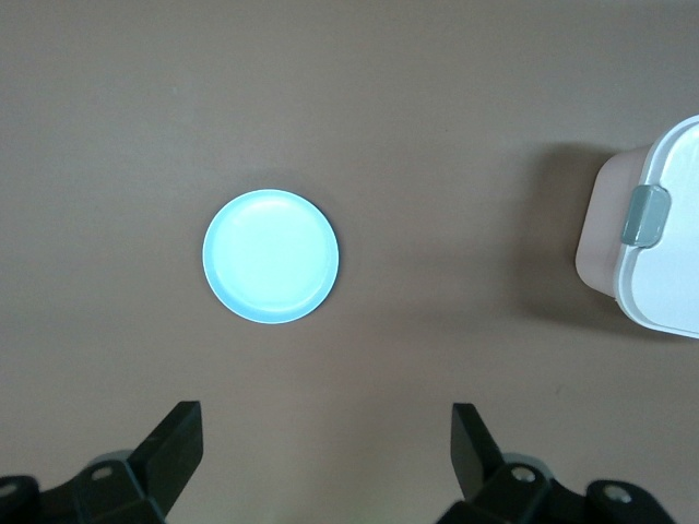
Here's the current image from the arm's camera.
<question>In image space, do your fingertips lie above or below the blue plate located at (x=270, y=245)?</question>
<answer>In the frame, the fingertips are below the blue plate located at (x=270, y=245).</answer>
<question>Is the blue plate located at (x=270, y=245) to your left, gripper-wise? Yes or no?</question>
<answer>yes</answer>
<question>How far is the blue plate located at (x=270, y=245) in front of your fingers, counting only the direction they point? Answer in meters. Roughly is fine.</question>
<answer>Estimated 0.43 meters.</answer>
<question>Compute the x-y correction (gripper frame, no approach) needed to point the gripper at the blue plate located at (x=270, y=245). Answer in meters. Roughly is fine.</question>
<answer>Shift 0.11 meters to the left and 0.05 meters up.</answer>
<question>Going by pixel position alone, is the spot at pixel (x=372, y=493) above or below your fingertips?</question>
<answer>In the photo, the spot at pixel (x=372, y=493) is below the fingertips.</answer>
